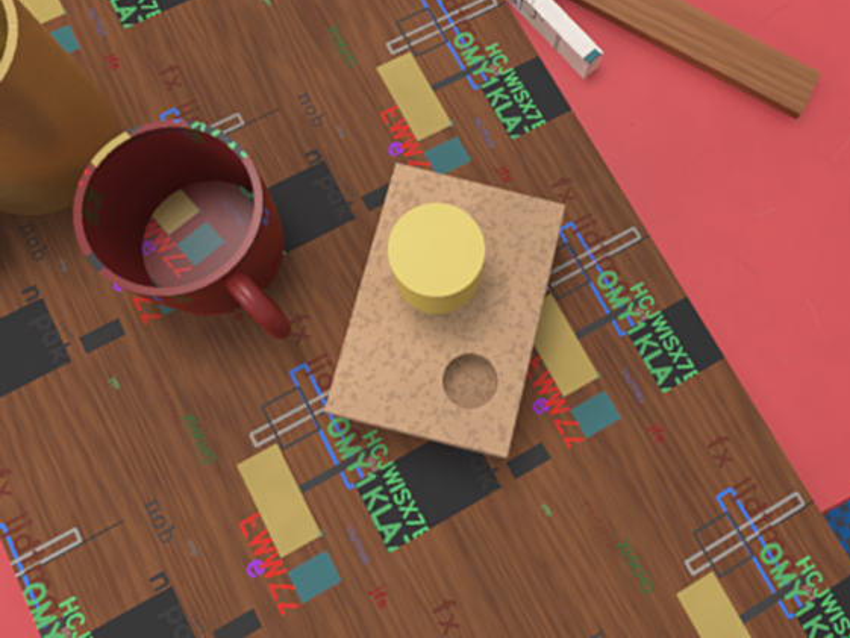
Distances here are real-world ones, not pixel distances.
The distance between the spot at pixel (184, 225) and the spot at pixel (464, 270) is 16.3cm.
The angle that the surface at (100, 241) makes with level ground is 89 degrees.
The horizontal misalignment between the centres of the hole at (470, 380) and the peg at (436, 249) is 5.2cm.
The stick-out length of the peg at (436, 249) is 3.8cm.
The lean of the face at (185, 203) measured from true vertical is 90 degrees.
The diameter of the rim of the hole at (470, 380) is 2.4cm.
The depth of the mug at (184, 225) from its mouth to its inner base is 6.0cm.
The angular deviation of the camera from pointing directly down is 10 degrees.
